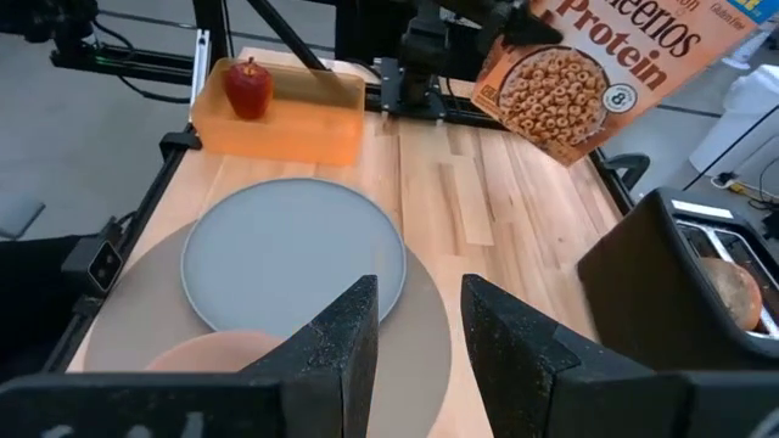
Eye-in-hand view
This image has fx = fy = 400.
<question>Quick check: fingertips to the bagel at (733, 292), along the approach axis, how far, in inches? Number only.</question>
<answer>8.9</answer>
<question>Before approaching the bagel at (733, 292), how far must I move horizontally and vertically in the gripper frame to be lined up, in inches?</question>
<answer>right by 12.4, down by 5.4</answer>
